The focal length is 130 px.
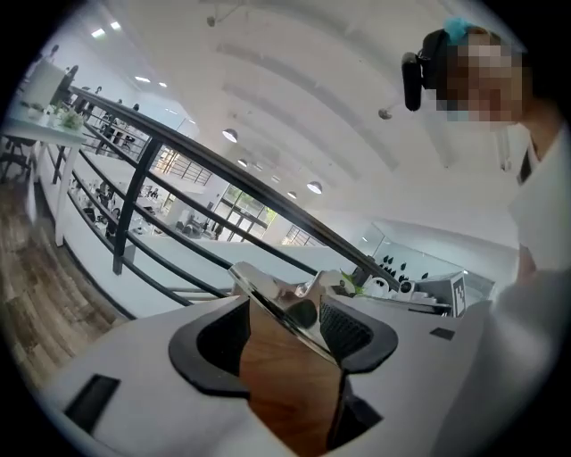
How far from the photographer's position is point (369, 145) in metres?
2.763

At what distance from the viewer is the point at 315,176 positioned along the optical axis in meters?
5.459

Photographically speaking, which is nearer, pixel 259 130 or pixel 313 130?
pixel 313 130

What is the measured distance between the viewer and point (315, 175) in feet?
17.767

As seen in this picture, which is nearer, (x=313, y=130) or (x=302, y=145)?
(x=313, y=130)

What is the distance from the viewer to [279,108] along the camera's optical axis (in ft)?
10.358

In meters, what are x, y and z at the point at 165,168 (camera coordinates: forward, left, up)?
(3.546, 4.215, 2.135)

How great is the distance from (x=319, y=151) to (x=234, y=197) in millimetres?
4468

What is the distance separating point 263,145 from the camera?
5234 mm

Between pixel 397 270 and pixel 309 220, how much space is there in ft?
14.784

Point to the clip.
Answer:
[268,290]

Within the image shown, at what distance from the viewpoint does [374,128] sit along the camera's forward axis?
2.266 m

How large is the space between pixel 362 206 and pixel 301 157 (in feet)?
9.743

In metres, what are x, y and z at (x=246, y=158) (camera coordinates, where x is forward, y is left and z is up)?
(6.172, 1.963, 3.553)

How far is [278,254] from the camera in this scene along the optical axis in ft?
2.191

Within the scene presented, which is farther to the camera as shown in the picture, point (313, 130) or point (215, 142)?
point (215, 142)

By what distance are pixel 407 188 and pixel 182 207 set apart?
8538 millimetres

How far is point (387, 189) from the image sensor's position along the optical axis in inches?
117.58
